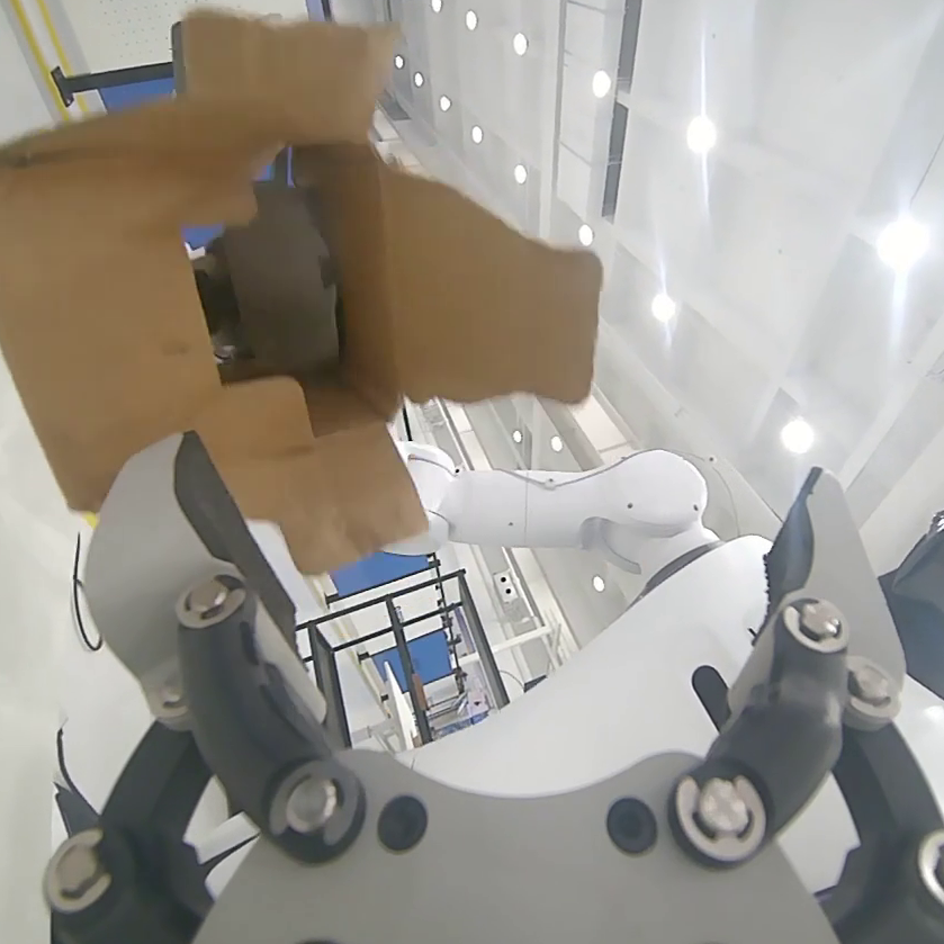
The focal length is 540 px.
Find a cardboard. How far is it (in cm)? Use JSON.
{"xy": [66, 218], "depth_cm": 10.2}
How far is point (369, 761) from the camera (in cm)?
6.3
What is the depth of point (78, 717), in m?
1.242
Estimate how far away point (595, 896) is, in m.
0.050
